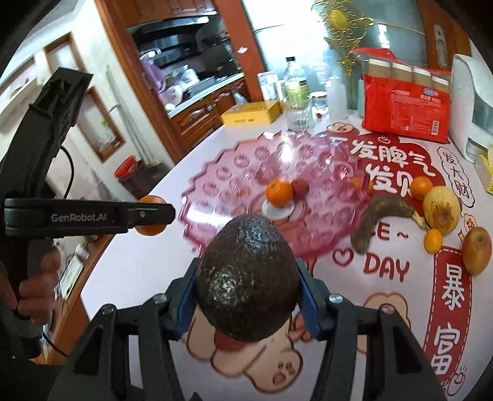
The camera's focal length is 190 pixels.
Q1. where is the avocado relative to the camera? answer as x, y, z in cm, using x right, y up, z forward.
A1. (0.0, -3.2, 8.1)

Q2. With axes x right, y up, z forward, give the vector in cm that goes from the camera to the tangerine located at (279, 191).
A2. (4.9, 3.1, 27.9)

